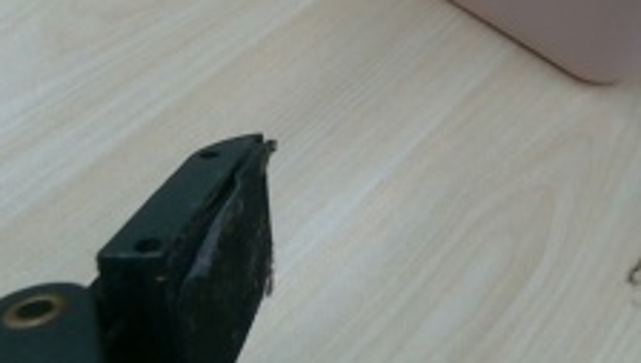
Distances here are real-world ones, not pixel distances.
point-to-point distance the point at (21, 161)–the point at (361, 138): 117 mm
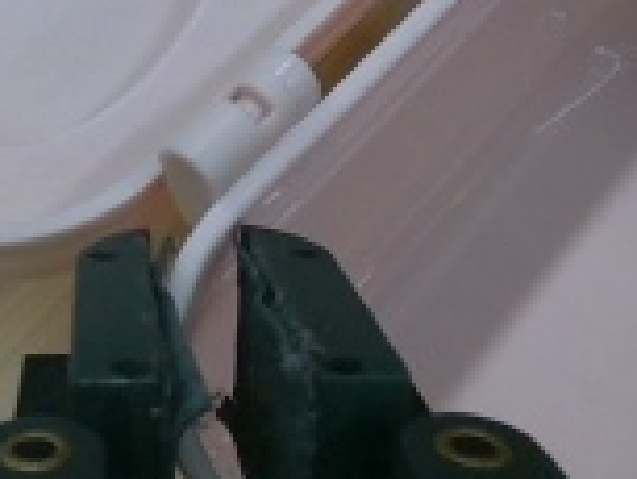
point-to-point distance the point at (368, 431)–the point at (597, 276): 189 mm
